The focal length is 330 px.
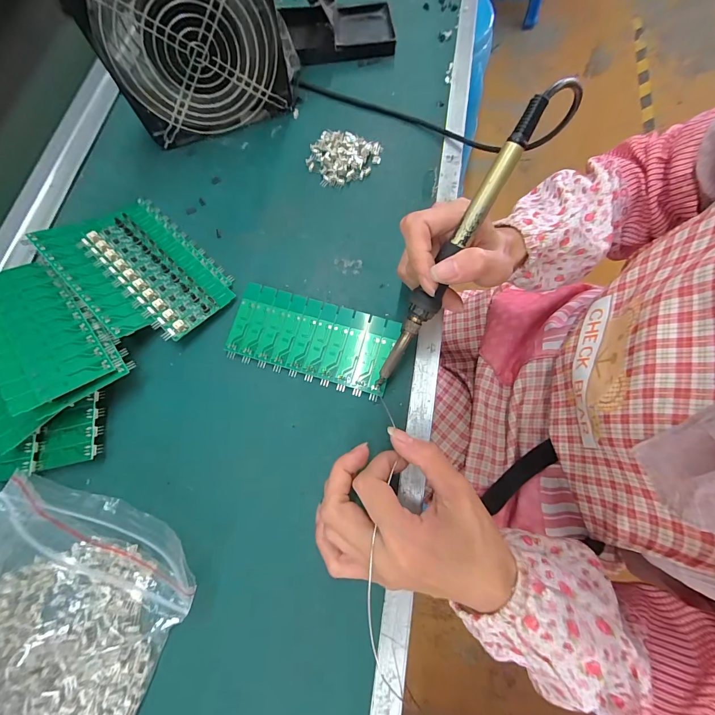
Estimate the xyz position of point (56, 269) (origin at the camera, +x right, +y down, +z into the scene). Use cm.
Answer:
(-25.5, -7.4, 28.3)

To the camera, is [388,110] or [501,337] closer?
[388,110]

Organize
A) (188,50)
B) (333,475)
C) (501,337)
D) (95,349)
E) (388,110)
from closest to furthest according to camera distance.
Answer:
(333,475)
(95,349)
(188,50)
(388,110)
(501,337)

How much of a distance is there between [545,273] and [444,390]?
180 millimetres

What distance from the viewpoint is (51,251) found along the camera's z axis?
0.952ft

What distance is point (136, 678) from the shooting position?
217 mm

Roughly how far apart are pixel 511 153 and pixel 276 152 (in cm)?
25.3

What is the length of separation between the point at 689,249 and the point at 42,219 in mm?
559

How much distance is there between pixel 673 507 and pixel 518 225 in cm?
21.8

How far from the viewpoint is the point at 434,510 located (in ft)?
0.67

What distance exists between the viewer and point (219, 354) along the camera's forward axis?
0.30 metres

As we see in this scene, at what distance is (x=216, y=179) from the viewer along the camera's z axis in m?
0.34

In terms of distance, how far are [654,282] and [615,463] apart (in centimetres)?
13.3

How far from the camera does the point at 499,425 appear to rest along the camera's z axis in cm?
40.0

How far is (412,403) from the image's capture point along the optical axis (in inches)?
10.59

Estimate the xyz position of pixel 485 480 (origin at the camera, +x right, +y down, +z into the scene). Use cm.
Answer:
(14.3, 13.8, 37.2)

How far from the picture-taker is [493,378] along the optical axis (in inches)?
16.42

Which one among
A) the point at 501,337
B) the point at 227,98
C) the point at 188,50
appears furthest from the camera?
the point at 501,337

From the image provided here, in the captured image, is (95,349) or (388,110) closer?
(95,349)

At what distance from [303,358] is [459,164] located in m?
0.26

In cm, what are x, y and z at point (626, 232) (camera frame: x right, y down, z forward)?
(26.5, -12.3, 32.9)

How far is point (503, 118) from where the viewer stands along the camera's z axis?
4.459 feet

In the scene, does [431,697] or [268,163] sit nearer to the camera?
[268,163]
